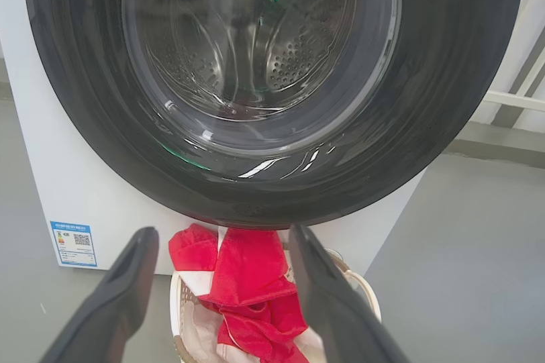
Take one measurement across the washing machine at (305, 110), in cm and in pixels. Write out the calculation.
True span ≈ 56.9 cm
Endpoints: (17, 110), (474, 110)
Span in pixels = 474 − 17 = 457 px
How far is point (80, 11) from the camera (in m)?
0.357
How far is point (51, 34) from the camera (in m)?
0.361
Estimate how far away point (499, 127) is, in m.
1.544
